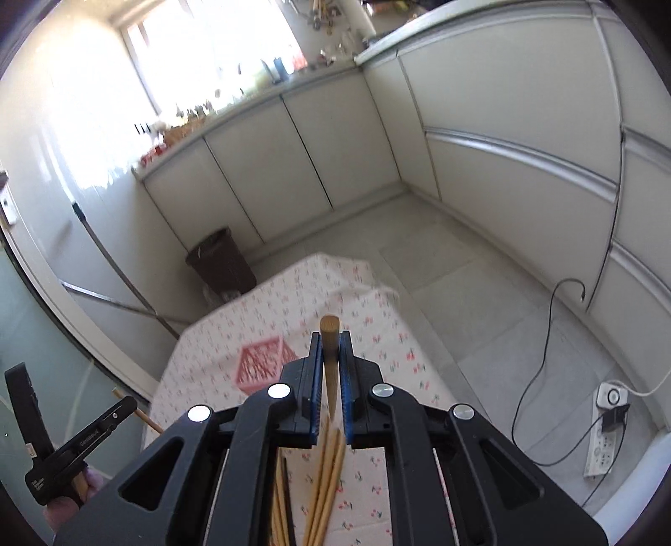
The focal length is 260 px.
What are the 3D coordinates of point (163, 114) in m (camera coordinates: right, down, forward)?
(-1.143, -1.111, 1.223)

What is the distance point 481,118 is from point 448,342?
0.598 m

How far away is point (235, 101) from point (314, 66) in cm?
63.5

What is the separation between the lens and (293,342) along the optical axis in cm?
46.9

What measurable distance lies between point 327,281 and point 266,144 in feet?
2.780

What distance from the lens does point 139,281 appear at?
803mm

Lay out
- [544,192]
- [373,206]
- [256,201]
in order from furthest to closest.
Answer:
[373,206]
[256,201]
[544,192]

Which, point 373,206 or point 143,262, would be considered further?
point 373,206

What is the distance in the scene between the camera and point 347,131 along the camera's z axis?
109.8 centimetres

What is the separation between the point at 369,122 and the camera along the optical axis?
1085 mm

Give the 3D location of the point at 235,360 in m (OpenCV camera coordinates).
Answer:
(-0.195, 0.169, 0.485)

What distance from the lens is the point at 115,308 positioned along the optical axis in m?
0.628

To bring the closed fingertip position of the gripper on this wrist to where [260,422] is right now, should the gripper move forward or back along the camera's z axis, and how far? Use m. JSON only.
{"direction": "back", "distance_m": 0.070}

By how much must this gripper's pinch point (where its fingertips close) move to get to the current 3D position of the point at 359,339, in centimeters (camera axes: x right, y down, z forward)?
(4.6, 6.6, 29.4)

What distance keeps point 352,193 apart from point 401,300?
0.715m

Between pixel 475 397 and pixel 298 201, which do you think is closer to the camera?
pixel 475 397

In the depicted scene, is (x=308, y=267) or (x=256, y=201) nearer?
(x=308, y=267)

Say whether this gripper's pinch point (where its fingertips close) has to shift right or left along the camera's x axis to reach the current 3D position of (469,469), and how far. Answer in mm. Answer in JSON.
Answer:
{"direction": "right", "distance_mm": 31}

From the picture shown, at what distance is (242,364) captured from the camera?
346mm

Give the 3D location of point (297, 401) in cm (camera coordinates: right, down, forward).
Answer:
(-1.0, 3.8, 7.4)

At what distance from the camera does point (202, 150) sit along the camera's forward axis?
997 millimetres

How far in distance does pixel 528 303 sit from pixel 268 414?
778 millimetres

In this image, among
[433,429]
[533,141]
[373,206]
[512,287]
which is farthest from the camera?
[373,206]

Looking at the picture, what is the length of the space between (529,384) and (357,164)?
116.9cm

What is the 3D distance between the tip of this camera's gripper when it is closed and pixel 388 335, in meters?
0.297

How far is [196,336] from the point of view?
615 millimetres

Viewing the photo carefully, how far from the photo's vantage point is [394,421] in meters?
0.060
